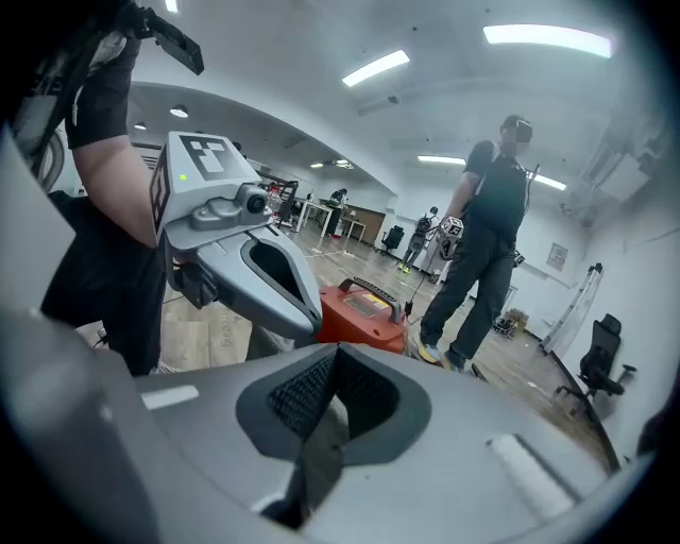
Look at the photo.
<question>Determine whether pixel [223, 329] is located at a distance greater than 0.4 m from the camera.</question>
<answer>Yes.</answer>
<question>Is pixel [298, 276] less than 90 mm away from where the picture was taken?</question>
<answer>No.</answer>
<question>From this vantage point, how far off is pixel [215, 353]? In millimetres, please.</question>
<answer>I'd estimate 458 mm.</answer>
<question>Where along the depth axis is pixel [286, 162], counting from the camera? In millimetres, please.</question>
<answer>It's 4677 mm away.</answer>
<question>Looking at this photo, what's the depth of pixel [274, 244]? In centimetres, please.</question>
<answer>The camera is 14.4 cm from pixel [274, 244].</answer>
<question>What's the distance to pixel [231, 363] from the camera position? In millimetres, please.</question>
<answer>Maybe 455 mm.</answer>
